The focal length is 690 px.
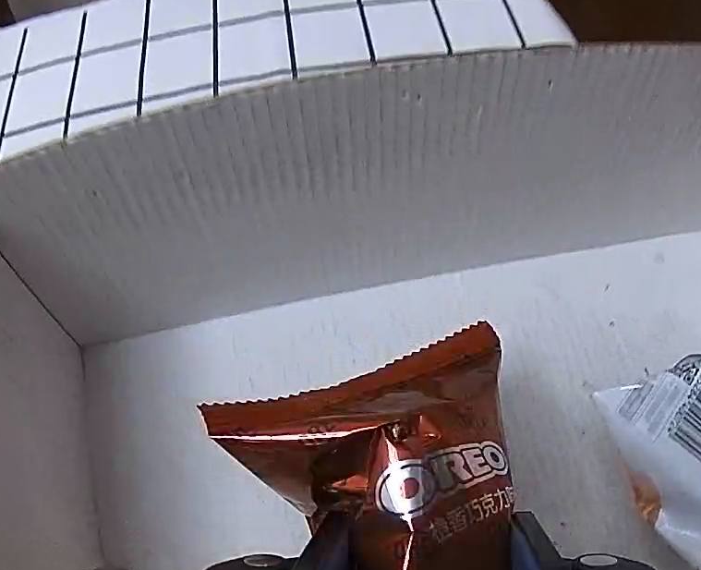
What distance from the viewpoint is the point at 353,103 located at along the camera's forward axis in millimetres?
184

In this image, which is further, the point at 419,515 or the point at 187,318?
the point at 187,318

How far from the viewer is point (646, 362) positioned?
0.246m

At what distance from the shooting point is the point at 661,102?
0.198 m

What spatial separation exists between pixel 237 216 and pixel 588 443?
14.4cm

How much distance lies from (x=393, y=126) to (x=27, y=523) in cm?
15.1

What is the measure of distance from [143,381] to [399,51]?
0.651 feet

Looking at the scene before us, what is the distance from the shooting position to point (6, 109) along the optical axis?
329mm

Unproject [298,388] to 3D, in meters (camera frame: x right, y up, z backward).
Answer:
(-0.019, -0.037, -0.246)

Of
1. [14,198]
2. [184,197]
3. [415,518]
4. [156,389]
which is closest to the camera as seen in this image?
[415,518]

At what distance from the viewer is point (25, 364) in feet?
0.647

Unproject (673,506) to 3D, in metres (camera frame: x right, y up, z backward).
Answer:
(0.093, -0.063, -0.177)

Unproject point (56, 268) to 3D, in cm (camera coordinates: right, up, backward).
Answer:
(-9.5, 0.7, -20.9)

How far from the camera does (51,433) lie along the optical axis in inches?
8.10

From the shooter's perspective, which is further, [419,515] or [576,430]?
[576,430]

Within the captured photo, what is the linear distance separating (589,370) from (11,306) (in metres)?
0.201

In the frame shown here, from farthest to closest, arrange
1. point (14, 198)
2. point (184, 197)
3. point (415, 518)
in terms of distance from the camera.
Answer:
point (184, 197), point (14, 198), point (415, 518)

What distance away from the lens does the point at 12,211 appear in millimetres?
182

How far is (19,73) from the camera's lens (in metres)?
0.342

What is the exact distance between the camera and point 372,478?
13.4 cm

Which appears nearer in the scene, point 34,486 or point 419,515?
point 419,515

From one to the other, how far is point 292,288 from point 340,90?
0.309ft

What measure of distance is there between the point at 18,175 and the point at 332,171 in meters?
0.091
